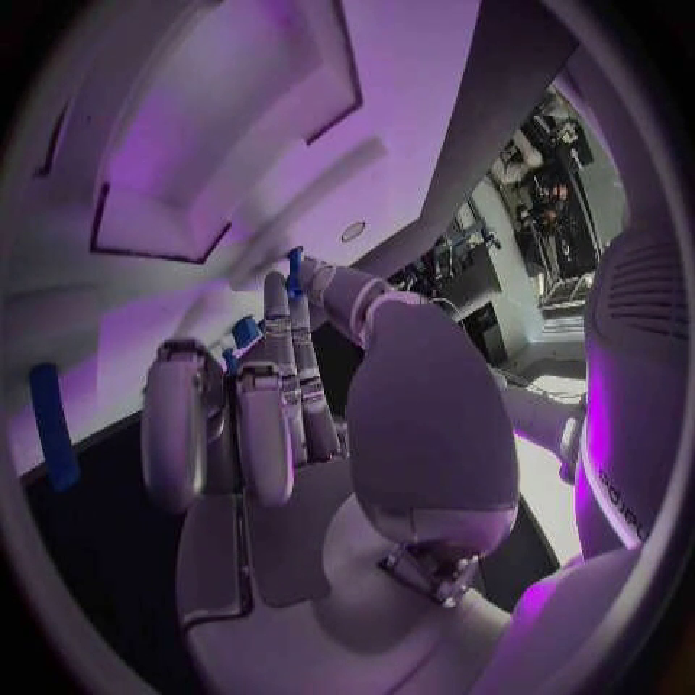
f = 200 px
Depth ordering question: the spot at x=339, y=219 in front of the spot at x=464, y=238 relative to the camera? Answer yes or no.
Answer:
Yes
Would you say the spot at x=293, y=241 lies more than 6 inches from where the camera is? Answer yes or no.
Answer:
No
How far back from the lens is the spot at x=228, y=336?
Answer:
7.0 inches
Find the distance between the spot at x=362, y=146 and the camera.
Answer:
2.9 inches
Estimate the distance from the camera to the spot at x=330, y=229.
Answer:
4.9 inches
Work out how far the spot at x=217, y=267 is from the camera's viewpoint.
Answer:
3.6 inches
